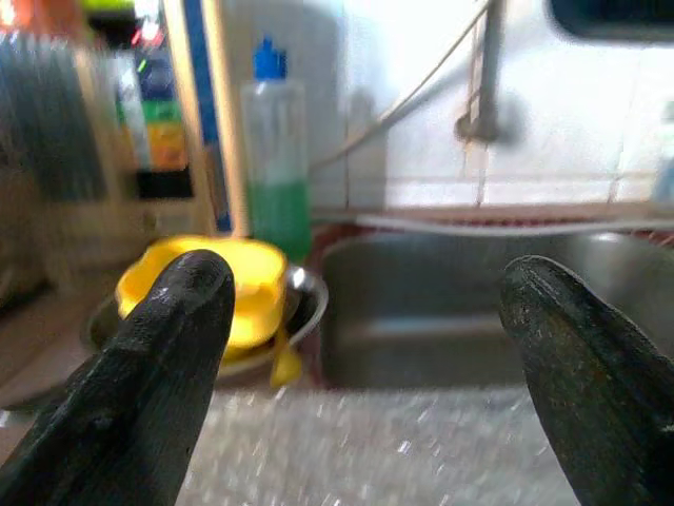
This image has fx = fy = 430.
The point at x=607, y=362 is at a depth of 7 centimetres.
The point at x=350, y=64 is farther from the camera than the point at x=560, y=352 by 46 centimetres.
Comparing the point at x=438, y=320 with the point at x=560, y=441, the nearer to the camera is the point at x=560, y=441.
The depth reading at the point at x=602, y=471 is 7 centimetres.
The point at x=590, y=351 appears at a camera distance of 7 centimetres.
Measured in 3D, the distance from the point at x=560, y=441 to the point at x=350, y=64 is 53 centimetres.
